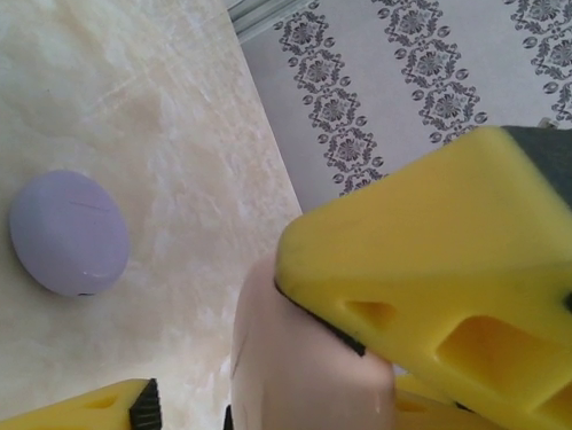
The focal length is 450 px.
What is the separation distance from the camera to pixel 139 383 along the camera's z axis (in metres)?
0.083

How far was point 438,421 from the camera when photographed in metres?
0.076

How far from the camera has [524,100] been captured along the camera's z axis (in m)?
0.564

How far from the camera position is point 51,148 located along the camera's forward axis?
0.621 ft

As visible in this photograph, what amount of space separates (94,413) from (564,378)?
0.226 feet

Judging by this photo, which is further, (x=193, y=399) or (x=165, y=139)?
(x=165, y=139)

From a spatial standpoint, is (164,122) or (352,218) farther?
(164,122)

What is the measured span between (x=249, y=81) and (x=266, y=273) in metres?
0.514

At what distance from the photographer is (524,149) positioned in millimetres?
66

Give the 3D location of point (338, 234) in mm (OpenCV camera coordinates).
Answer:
(7, 3, 64)

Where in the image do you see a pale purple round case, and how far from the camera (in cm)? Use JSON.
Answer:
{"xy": [69, 232], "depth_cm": 15.3}

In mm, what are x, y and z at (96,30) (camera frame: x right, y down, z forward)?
(-113, -110, 264)

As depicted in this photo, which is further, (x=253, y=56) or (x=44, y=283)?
(x=253, y=56)

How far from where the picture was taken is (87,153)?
21.2 cm

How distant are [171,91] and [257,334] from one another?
0.963 ft

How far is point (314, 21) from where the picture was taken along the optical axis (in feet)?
2.117

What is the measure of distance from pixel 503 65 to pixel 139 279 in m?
0.533

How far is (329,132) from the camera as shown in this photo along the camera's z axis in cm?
63.3
